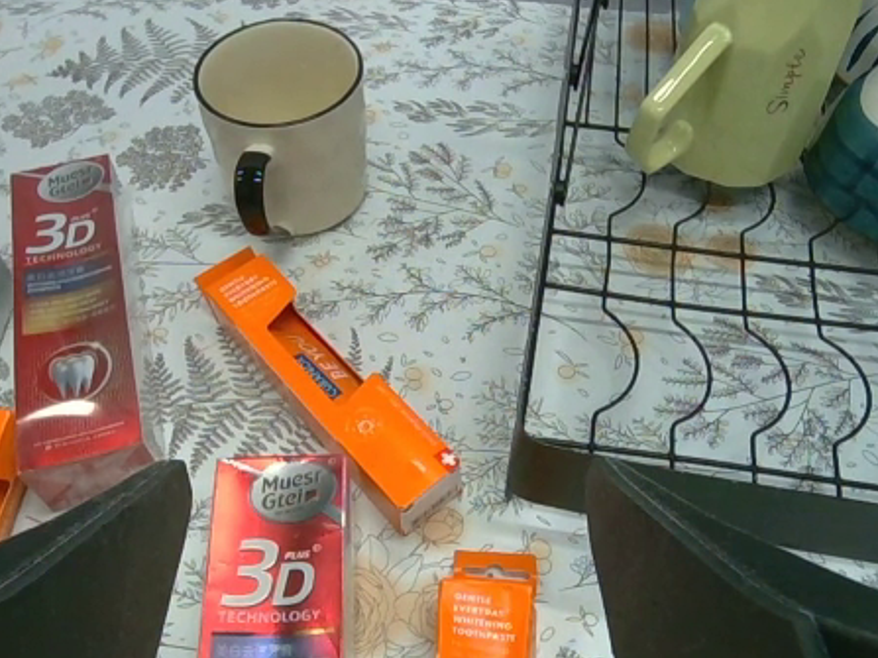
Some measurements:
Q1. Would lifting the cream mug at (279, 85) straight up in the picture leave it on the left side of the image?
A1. Yes.

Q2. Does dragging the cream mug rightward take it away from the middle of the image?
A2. No.

